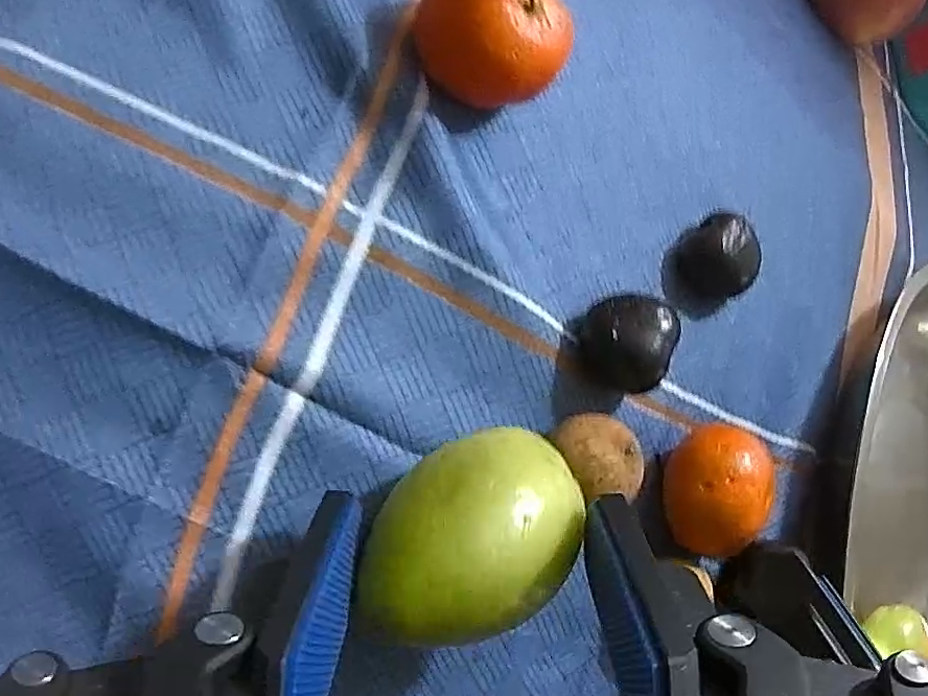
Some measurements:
Input: Set the gripper width for the green fruit near 476,539: how wide is it (meters)? Number only.
Output: 0.037
Input: Give me the range from the camera to the green fruit near 476,539. Give it in meters. Number only.
Output: 0.110
